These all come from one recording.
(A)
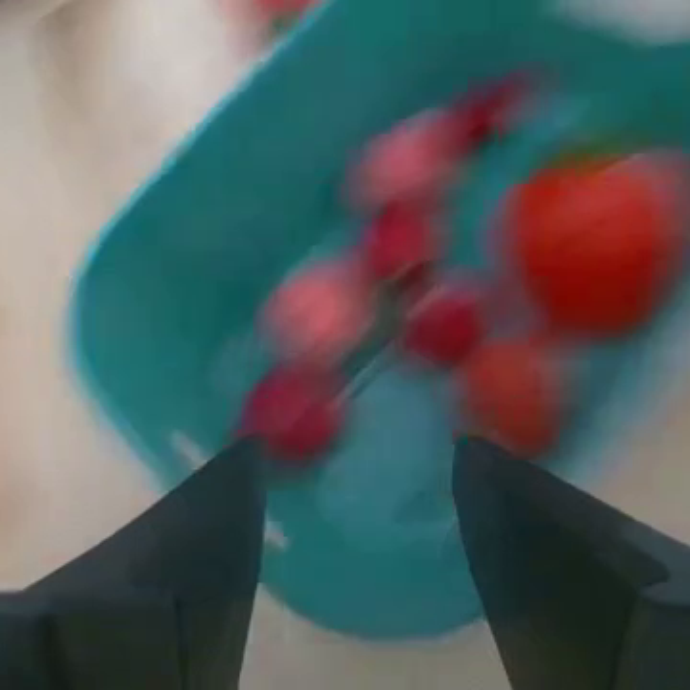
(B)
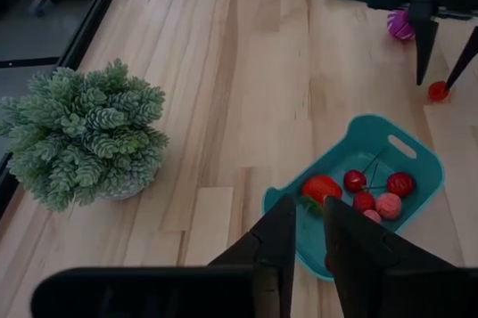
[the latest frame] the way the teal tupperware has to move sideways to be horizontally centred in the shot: left.
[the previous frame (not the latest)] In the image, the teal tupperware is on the left.
